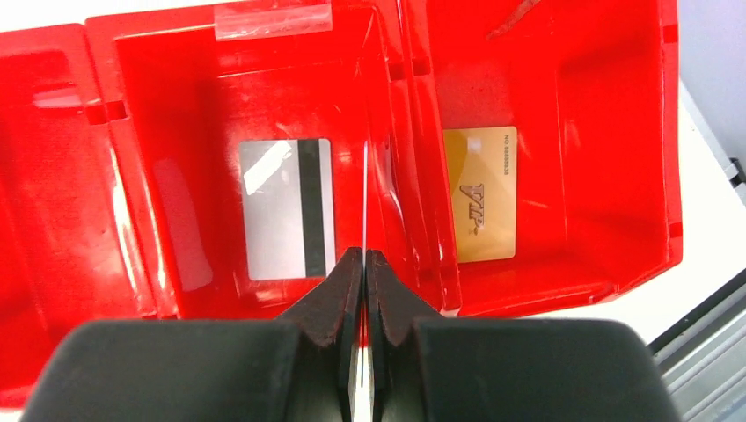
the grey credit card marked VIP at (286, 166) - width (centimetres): 5.4
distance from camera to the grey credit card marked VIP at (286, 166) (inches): 9.0
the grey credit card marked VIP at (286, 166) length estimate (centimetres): 8.5
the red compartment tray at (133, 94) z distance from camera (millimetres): 149
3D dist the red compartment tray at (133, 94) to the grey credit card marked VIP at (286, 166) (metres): 0.092
